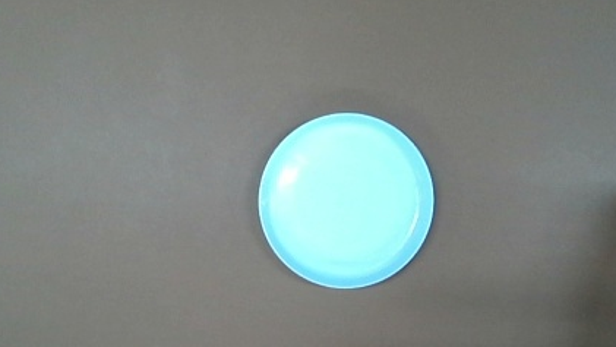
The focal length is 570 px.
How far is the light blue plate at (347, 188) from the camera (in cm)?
60.9
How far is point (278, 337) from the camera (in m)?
0.639
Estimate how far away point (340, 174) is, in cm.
61.2
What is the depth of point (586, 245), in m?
0.610
